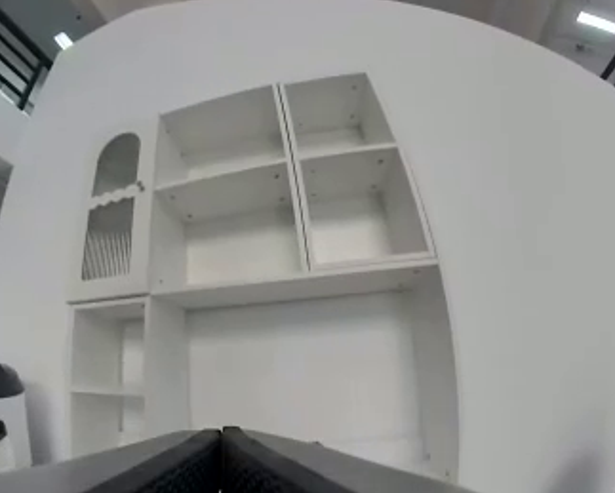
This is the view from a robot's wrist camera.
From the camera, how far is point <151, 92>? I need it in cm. 122.4
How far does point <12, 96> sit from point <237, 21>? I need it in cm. 185.1
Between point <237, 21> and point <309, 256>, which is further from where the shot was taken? point <237, 21>
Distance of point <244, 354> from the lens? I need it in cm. 80.2
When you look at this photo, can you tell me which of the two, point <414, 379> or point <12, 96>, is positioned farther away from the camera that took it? point <12, 96>
